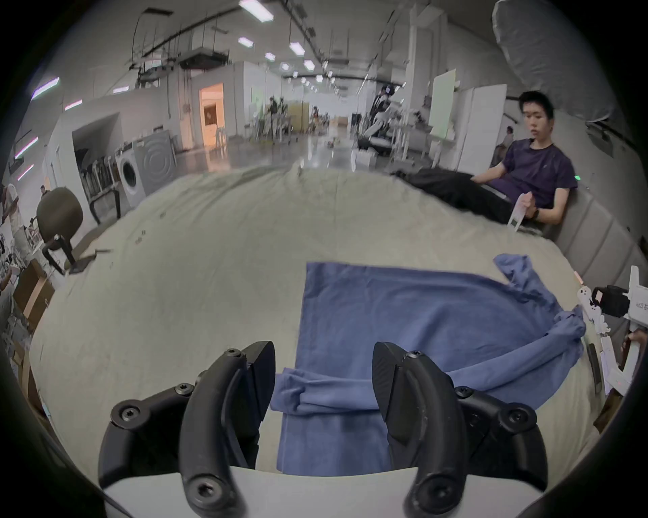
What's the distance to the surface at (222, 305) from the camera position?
Estimated at 24.9 cm.
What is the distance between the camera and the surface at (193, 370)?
Roughly 17.2 cm from the viewpoint.
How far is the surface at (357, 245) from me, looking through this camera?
Roughly 37.0 cm from the viewpoint.
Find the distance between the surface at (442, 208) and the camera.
Approximately 55.2 cm.
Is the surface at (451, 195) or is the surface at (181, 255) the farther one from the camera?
The surface at (451, 195), by depth.
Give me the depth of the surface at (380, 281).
29.4 cm.
